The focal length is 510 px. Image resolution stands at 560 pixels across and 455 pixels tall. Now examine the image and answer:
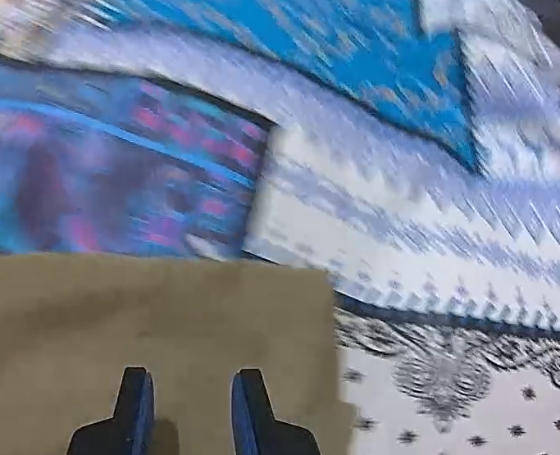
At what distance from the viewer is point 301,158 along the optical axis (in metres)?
0.250

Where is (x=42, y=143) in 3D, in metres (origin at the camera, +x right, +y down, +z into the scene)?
(-0.101, -0.038, 0.199)

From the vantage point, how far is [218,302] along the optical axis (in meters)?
0.180

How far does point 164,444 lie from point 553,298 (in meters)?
0.226

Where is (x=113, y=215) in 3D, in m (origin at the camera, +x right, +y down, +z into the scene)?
(-0.069, -0.006, 0.202)

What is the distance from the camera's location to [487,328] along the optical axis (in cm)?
24.2

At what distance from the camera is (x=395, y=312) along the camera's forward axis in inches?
9.69

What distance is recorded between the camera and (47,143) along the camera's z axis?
0.200 meters

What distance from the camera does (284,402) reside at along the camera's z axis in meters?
0.168

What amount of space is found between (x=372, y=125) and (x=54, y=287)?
0.199 m

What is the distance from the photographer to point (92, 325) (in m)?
0.157

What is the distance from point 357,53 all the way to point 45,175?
0.689 feet

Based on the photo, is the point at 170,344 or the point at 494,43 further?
the point at 494,43

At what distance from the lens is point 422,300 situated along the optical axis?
0.250 m

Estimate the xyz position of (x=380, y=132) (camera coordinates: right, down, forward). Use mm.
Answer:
(60, -55, 289)

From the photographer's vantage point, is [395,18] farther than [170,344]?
Yes

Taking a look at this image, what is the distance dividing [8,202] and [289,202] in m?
0.126

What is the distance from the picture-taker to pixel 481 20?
353 mm

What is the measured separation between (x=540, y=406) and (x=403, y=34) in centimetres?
28.4

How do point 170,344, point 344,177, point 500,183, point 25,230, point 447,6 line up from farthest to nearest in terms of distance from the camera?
1. point 447,6
2. point 500,183
3. point 344,177
4. point 25,230
5. point 170,344

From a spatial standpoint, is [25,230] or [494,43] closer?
[25,230]

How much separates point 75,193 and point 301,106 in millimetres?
126

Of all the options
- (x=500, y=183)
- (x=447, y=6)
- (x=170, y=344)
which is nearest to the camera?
(x=170, y=344)
